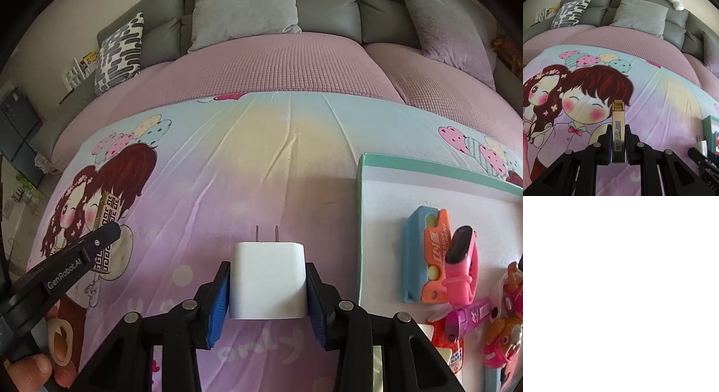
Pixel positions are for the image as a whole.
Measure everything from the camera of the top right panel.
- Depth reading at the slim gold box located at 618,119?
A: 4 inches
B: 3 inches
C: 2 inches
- A
